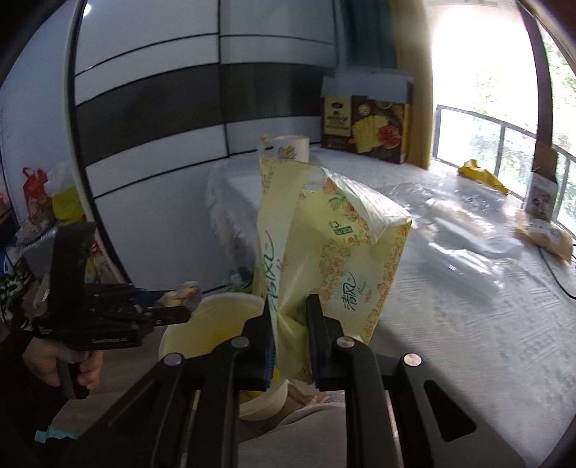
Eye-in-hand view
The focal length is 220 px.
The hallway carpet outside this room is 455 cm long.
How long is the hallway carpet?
455 cm
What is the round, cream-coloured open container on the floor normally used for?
It is normally used for holding things, such as rubbish or loose items.
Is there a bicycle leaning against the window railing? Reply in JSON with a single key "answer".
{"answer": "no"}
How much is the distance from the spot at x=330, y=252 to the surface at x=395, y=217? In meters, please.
~0.044 metres
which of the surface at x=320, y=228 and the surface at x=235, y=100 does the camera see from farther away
the surface at x=235, y=100
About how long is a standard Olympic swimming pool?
50 metres
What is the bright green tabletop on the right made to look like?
It isn't green; it's speckled grey.
